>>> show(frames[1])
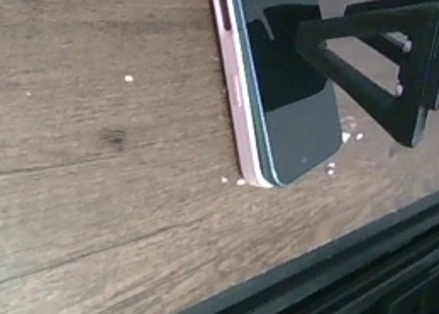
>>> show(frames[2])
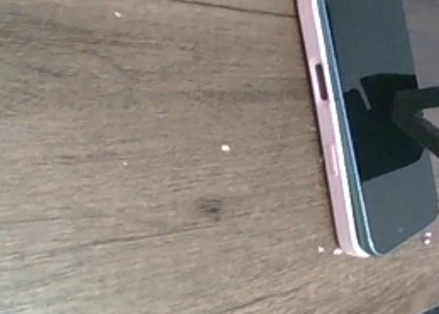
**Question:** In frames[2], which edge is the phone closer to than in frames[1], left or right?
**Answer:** right

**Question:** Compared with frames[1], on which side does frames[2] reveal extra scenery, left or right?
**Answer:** left

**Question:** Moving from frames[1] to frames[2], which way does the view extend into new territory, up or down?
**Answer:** up

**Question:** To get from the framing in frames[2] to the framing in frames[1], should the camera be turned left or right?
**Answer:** right

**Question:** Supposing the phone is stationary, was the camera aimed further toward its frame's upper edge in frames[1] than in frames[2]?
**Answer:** no

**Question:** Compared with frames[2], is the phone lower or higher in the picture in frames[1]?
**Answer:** higher

